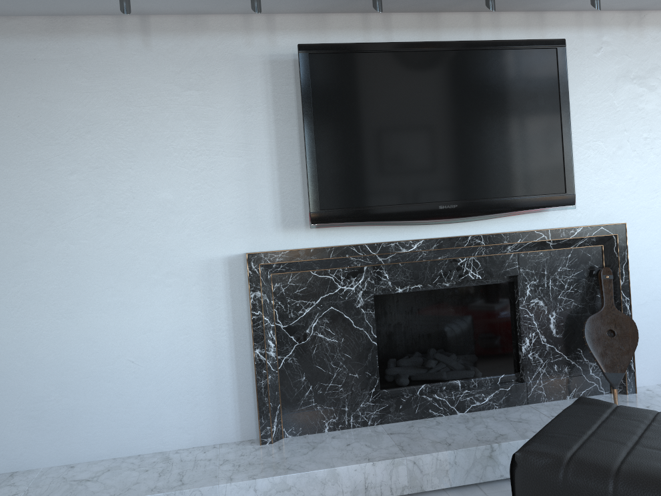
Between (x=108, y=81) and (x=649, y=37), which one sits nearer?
(x=108, y=81)

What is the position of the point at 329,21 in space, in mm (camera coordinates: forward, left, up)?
(2440, 3, 946)

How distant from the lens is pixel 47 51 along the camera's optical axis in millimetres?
2253

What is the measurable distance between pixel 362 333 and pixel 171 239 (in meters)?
0.87

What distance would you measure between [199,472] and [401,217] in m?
1.23

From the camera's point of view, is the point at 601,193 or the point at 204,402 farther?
the point at 601,193

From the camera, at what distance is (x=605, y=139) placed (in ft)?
8.81

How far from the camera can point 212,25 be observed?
236cm

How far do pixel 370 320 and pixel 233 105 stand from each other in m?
1.05

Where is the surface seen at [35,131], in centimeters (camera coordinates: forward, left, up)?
(226, 113, 45)

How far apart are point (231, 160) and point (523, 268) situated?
4.41 feet

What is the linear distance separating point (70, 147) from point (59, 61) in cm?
33

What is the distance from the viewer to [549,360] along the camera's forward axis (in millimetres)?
2638

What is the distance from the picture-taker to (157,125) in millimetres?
2337

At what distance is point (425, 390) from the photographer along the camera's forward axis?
2.58 meters

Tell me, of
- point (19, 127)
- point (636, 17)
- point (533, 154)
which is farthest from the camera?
point (636, 17)

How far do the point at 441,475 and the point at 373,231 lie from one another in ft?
3.22

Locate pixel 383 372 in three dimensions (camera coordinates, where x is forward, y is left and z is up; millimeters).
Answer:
(2553, -226, -531)

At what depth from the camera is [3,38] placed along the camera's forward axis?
2.22m

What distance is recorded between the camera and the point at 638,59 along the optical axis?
2.70 meters

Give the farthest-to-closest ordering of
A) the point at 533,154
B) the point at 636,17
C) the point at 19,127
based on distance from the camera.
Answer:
the point at 636,17, the point at 533,154, the point at 19,127

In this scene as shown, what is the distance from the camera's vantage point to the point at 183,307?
238 cm

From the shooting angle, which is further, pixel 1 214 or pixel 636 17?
pixel 636 17
